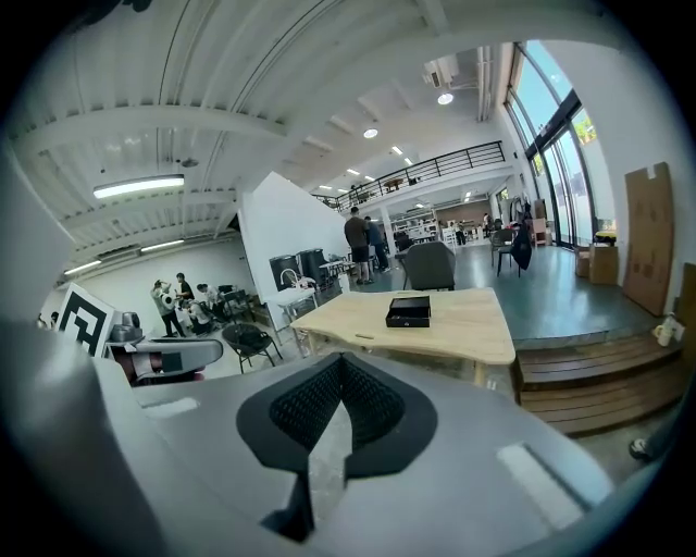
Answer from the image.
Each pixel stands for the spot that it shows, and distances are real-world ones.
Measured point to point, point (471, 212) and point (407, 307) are 7.06 m apart.
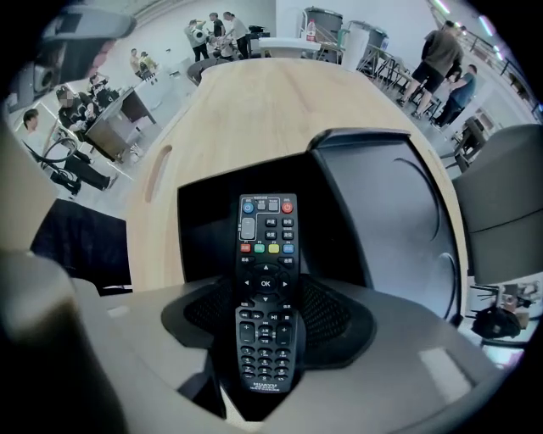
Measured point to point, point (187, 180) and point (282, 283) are 0.19 m apart.
